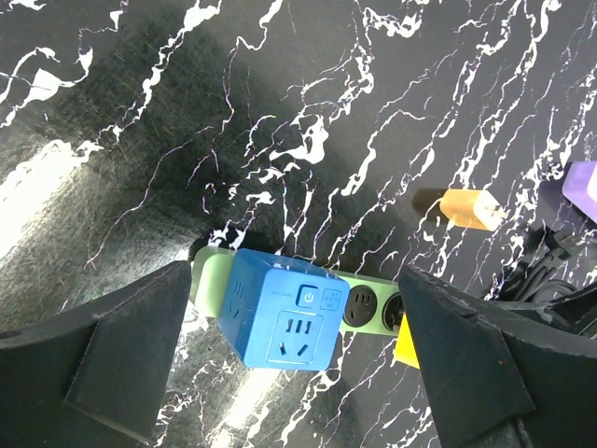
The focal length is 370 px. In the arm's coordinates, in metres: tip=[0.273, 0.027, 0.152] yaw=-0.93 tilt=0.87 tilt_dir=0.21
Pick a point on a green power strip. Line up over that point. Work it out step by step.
Green power strip: at (212, 266)
Where the gripper would land: (212, 235)
Error right in the picture: about -0.007 m
Error up in the picture: about -0.018 m
Picture right, in the arm's axes = (cos(yaw), sin(yaw)) = (cos(-0.93), sin(-0.93)) = (0.598, -0.802)
Picture up, in the arm's axes = (-sin(yaw), cos(yaw)) = (0.802, 0.598)
Move = error right * picture right + error up * picture up = -0.007 * (0.598, -0.802) + (-0.018) * (0.802, 0.598) = (-0.019, -0.005) m
New position = tip + move = (0.273, 0.027) + (-0.019, -0.005) = (0.254, 0.022) m
Distance to move = sqrt((-0.019)^2 + (-0.005)^2) = 0.01965 m
Lined up already (within 0.02 m)? 0.01965 < 0.02, so yes
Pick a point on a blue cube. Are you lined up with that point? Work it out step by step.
Blue cube: at (283, 305)
Where the gripper would land: (212, 235)
Error right in the picture: about 0.019 m
Error up in the picture: about -0.032 m
Picture right, in the arm's axes = (cos(yaw), sin(yaw)) = (cos(-0.93), sin(-0.93)) = (0.598, -0.802)
Picture up, in the arm's axes = (-sin(yaw), cos(yaw)) = (0.802, 0.598)
Move = error right * picture right + error up * picture up = 0.019 * (0.598, -0.802) + (-0.032) * (0.802, 0.598) = (-0.014, -0.034) m
New position = tip + move = (0.273, 0.027) + (-0.014, -0.034) = (0.259, -0.007) m
Distance to move = sqrt((-0.014)^2 + (-0.034)^2) = 0.037 m
Lined up (within 0.02 m)? 0.037 >= 0.02, so no
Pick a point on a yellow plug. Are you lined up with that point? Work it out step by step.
Yellow plug: at (471, 209)
Where the gripper would land: (212, 235)
Error right in the picture: about 0.235 m
Error up in the picture: about 0.018 m
Picture right, in the arm's axes = (cos(yaw), sin(yaw)) = (cos(-0.93), sin(-0.93)) = (0.598, -0.802)
Picture up, in the arm's axes = (-sin(yaw), cos(yaw)) = (0.802, 0.598)
Move = error right * picture right + error up * picture up = 0.235 * (0.598, -0.802) + 0.018 * (0.802, 0.598) = (0.155, -0.178) m
New position = tip + move = (0.273, 0.027) + (0.155, -0.178) = (0.428, -0.151) m
Distance to move = sqrt(0.155^2 + (-0.178)^2) = 0.236 m
Lined up (within 0.02 m)? 0.236 >= 0.02, so no
